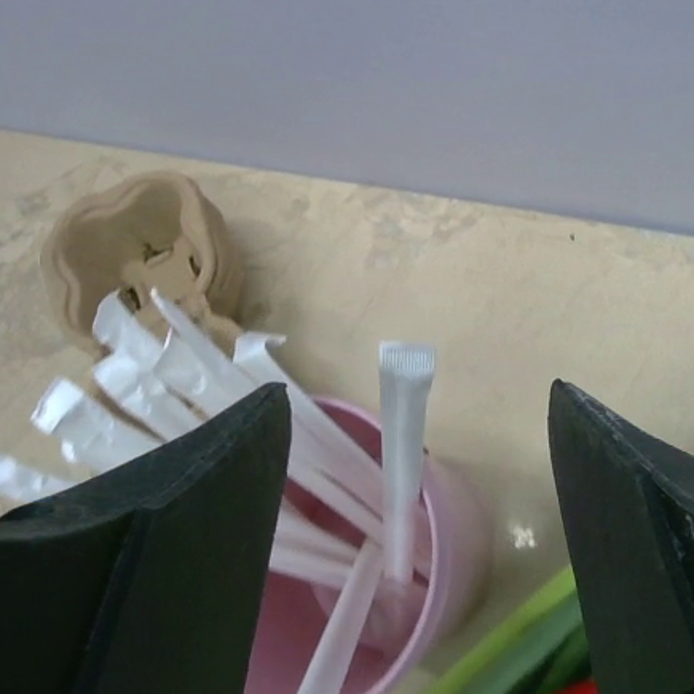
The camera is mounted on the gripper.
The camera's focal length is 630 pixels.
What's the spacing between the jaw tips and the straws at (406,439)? Roughly 3.2 cm.
